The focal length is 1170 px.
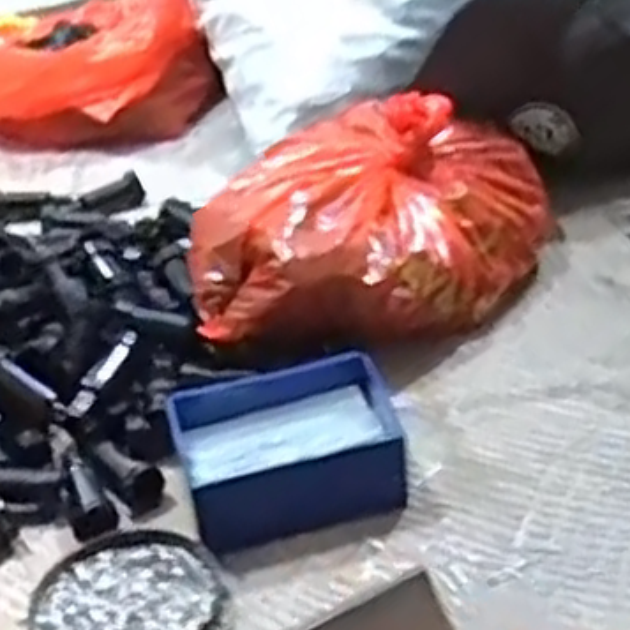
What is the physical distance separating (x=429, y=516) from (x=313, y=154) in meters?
0.29

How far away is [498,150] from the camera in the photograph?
0.79 meters

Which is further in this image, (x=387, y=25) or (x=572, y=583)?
(x=387, y=25)

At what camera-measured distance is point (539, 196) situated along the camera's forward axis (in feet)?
2.62

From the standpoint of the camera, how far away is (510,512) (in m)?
0.59

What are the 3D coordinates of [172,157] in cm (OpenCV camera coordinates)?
(-12.0, -13.2, 99.4)

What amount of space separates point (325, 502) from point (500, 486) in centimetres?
9.4

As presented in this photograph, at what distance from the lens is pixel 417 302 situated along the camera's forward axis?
2.261ft

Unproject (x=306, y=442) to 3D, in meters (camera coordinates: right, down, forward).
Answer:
(-0.004, 0.067, 0.622)

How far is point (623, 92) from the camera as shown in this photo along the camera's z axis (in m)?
0.83

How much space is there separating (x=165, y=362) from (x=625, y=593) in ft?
0.98

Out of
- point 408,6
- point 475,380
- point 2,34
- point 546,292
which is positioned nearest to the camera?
point 475,380

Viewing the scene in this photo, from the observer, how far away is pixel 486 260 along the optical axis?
2.405 feet

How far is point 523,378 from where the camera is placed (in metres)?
0.69

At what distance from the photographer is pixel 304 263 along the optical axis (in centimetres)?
65.9

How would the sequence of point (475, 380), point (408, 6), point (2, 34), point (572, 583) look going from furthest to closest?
point (2, 34) → point (408, 6) → point (475, 380) → point (572, 583)

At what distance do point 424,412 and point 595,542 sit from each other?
0.14 metres

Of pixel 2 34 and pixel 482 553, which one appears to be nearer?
pixel 482 553

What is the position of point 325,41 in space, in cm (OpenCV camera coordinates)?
(0.9, -22.8, 97.3)

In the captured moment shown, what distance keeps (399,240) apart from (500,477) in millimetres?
162

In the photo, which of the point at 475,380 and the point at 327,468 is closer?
the point at 327,468

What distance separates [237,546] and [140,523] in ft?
0.21

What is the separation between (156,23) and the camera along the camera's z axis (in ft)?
3.37
